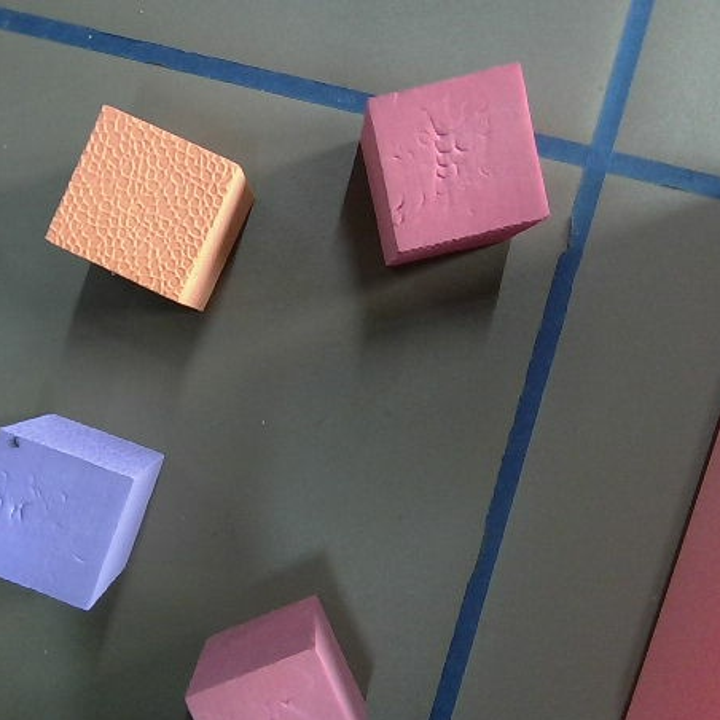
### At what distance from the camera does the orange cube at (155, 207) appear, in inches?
roughly 11.4 inches

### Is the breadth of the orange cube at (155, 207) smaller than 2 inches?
no

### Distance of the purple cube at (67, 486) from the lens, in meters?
roughly 0.300 meters

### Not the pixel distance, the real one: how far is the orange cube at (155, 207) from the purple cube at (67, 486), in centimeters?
roughly 11.8 centimeters

